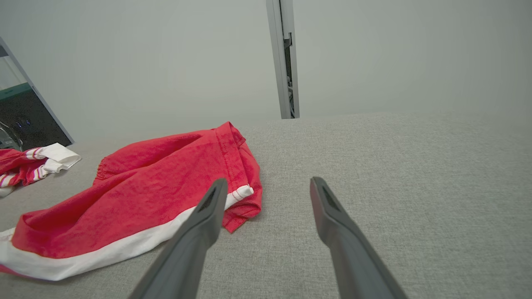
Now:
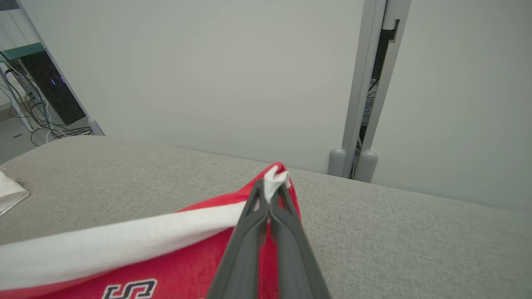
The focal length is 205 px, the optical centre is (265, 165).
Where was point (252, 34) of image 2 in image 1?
[206, 53]
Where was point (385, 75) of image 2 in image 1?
[293, 68]
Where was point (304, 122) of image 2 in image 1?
[252, 107]
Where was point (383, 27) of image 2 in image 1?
[284, 38]
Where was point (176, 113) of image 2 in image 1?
[155, 121]
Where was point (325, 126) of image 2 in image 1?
[267, 107]
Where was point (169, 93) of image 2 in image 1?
[148, 105]
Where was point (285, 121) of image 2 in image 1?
[239, 109]
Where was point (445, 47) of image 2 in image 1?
[319, 44]
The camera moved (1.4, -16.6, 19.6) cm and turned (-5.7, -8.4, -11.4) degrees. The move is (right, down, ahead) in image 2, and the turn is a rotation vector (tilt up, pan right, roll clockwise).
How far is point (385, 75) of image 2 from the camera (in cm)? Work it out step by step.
Same point in image 1: (293, 68)
Lens distortion: small
Without the rotation = (293, 68) rotated by (5.7, 8.4, 11.4) degrees = (350, 49)
Disparity in x = 350 − 385 = -35 px
Pixels from centre = 350 − 265 = 85 px
Depth = (focal length × move right − pixels from centre × move ahead) / disparity = (205 × 1.4 − 85 × 19.6) / (-35) = (287 − 1666) / (-35) = -1379 / (-35) = 39.4 cm
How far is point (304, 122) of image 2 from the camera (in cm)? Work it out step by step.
Same point in image 1: (252, 107)
Lens distortion: small
Without the rotation = (252, 107) rotated by (5.7, 8.4, 11.4) degrees = (296, 85)
Disparity in y = 85 − 122 = -37 px
Pixels from centre = 85 − 165 = -80 px
Depth = (focal length × move down − pixels from centre × move ahead) / disparity = (205 × (-16.6) − (-80) × 19.6) / (-37) = (-3403 − (-1568)) / (-37) = -1835 / (-37) = 49.6 cm
